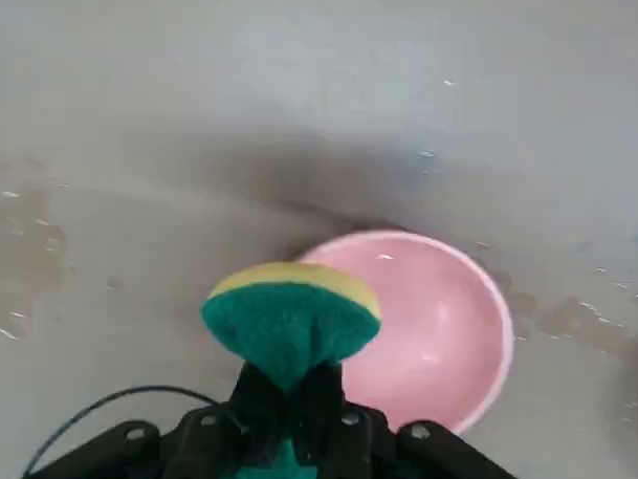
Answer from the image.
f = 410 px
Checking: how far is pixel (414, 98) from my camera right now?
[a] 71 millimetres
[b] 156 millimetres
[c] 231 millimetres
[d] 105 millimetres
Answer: [c] 231 millimetres
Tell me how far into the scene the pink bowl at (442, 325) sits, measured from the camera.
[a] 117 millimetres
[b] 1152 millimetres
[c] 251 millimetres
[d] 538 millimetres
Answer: [c] 251 millimetres
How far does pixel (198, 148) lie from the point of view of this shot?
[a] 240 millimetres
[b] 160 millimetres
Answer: [a] 240 millimetres
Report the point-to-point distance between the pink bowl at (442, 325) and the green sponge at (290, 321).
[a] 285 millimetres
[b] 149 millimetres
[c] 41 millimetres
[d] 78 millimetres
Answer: [b] 149 millimetres
